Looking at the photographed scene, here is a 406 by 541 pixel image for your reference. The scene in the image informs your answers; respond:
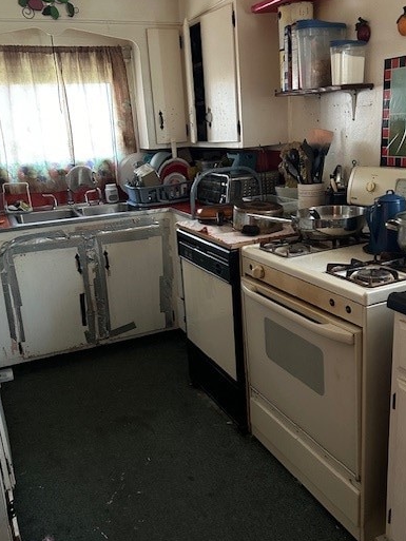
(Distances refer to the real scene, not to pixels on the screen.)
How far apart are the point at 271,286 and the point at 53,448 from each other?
1298mm

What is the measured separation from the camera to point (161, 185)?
3.29 metres

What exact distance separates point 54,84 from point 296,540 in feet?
10.1

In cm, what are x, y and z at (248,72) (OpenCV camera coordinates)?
(26, -112, 285)

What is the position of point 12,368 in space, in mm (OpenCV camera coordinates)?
(-1189, 611, 3193)

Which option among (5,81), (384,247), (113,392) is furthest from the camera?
(5,81)

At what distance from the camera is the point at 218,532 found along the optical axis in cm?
183

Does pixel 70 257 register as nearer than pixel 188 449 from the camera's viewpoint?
No

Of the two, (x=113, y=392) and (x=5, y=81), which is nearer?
(x=113, y=392)

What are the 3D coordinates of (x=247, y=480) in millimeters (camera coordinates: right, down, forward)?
(181, 854, 2078)

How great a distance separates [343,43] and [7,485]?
2.24 m

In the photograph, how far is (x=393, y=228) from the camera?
5.56ft

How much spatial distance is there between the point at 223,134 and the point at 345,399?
198 cm

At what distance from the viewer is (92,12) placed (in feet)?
10.7

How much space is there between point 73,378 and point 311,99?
2.10 m

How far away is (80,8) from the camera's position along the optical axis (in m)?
3.23

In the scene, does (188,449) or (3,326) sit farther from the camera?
(3,326)

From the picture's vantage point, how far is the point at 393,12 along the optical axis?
7.03 feet

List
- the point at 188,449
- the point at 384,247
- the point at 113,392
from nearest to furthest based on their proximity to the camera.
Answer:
the point at 384,247 < the point at 188,449 < the point at 113,392

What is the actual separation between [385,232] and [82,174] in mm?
2336

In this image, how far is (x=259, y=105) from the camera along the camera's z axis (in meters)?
2.91

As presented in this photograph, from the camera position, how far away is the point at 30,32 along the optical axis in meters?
3.32

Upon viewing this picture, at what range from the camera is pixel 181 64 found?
3538mm
